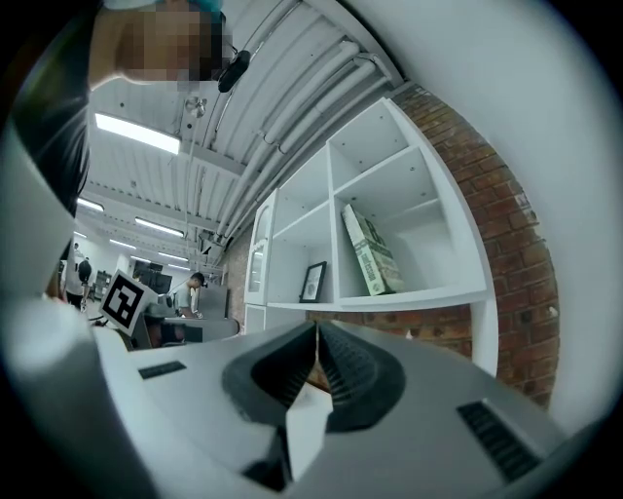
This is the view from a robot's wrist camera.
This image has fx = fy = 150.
sensor-to-pixel column 249, row 177 distance: 1.44 m
book (x, y): column 371, row 252
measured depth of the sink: No sink in view
